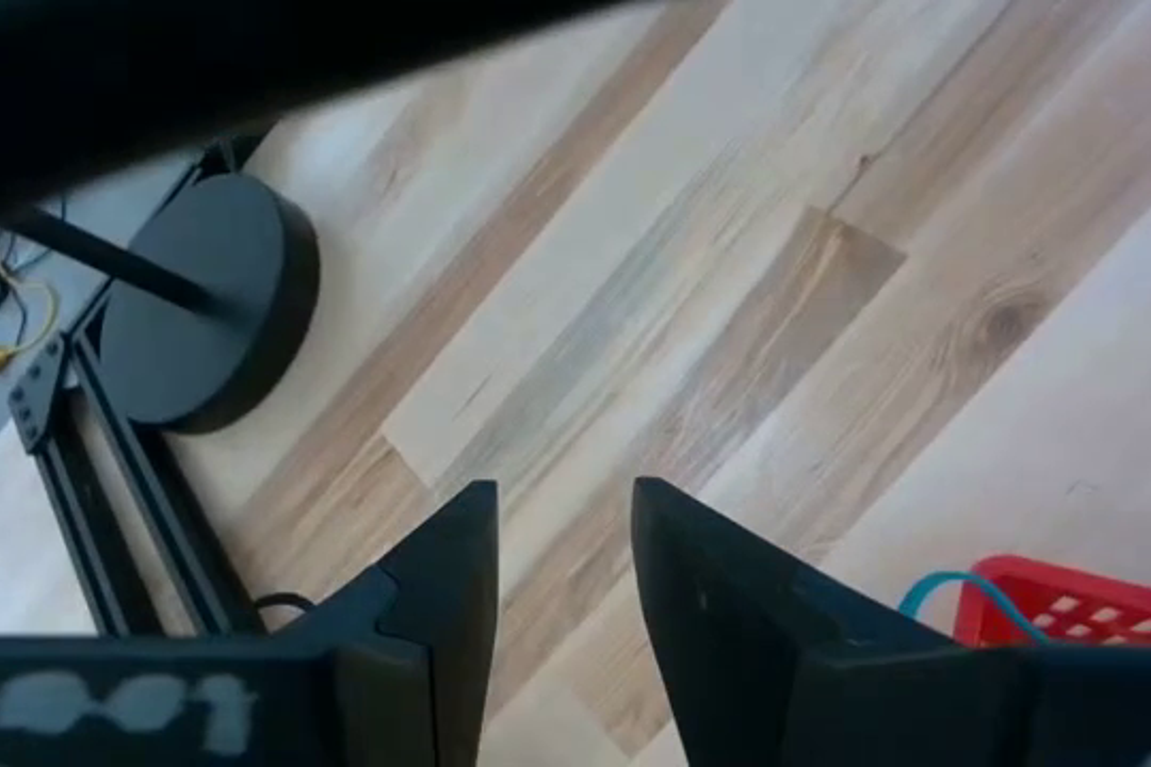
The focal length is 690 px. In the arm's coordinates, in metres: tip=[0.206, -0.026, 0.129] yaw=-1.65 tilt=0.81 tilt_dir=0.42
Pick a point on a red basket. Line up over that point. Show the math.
Red basket: pixel (1088, 608)
Going straight down, the gripper lands at: (737, 575)
Offset right in the image: about 0.082 m
Offset up in the image: about -0.014 m
Image right, in the arm's axes = (cos(yaw), sin(yaw)) = (cos(-1.65), sin(-1.65)) = (-0.079, -0.997)
Image up, in the arm's axes = (-sin(yaw), cos(yaw)) = (0.997, -0.079)
Move = offset right * image right + offset up * image up = 0.082 * (-0.079, -0.997) + (-0.014) * (0.997, -0.079) = (-0.020, -0.081) m
Target = tip + move = (0.206, -0.026) + (-0.020, -0.081) = (0.186, -0.107) m
Distance to move = sqrt((-0.020)^2 + (-0.081)^2) = 0.083 m
Lined up to begin with (within 0.02 m)? 0.083 >= 0.02, so no
